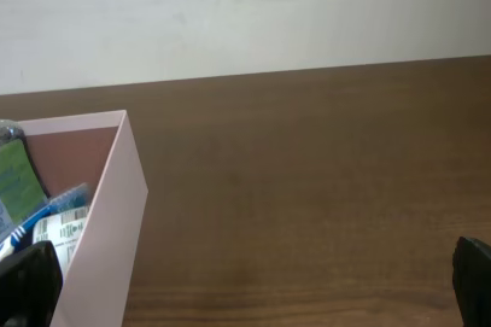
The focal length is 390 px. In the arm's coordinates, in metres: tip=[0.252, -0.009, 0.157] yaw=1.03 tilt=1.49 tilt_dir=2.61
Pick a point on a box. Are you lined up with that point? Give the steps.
Box: at (82, 145)
Going straight down, the gripper lands: below the image
Error right in the image ≈ -0.156 m
Error up in the image ≈ 0.227 m
Image right, in the arm's axes = (cos(yaw), sin(yaw)) = (cos(1.03), sin(1.03)) = (0.515, 0.857)
Image up, in the arm's axes = (-sin(yaw), cos(yaw)) = (-0.857, 0.515)
Move = error right * image right + error up * image up = -0.156 * (0.515, 0.857) + 0.227 * (-0.857, 0.515) = (-0.275, -0.017) m
Target = tip + move = (0.252, -0.009) + (-0.275, -0.017) = (-0.023, -0.026) m
Distance to move = sqrt((-0.275)^2 + (-0.017)^2) = 0.276 m
Lined up (within 0.02 m)? 0.276 >= 0.02, so no
